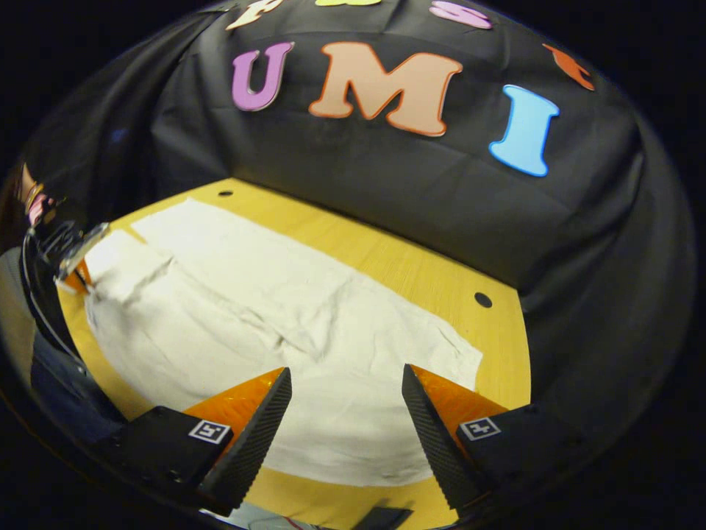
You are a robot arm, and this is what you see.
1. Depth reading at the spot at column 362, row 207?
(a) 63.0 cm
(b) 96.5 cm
a
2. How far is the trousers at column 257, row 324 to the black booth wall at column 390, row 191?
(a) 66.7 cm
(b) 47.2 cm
b
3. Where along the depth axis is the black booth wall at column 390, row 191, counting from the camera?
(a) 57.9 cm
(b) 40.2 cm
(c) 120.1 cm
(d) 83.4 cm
a
